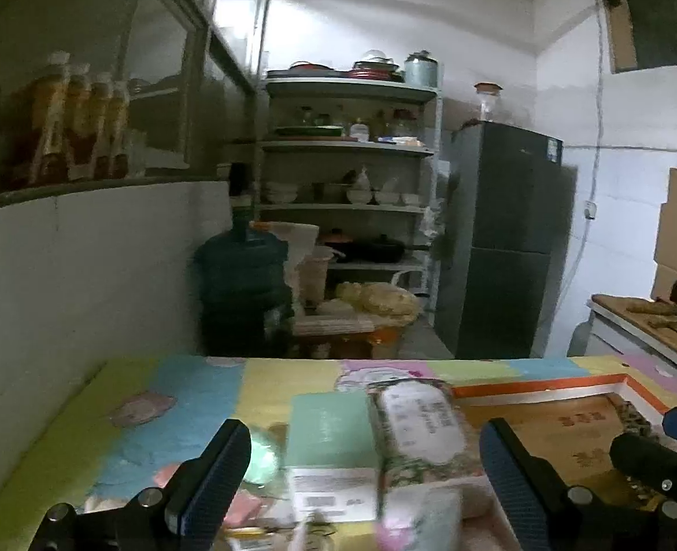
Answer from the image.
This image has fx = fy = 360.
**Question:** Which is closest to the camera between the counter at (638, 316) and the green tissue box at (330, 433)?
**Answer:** green tissue box

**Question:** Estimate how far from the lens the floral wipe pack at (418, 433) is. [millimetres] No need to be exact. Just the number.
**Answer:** 250

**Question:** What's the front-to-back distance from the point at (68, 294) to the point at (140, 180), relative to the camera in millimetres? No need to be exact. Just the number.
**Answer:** 225

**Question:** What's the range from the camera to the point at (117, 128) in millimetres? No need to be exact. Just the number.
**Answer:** 490

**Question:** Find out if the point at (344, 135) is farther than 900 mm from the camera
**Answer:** Yes

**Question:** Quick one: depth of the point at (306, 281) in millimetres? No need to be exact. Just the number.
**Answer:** 1487

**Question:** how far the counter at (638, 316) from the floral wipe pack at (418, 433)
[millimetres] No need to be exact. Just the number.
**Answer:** 1170

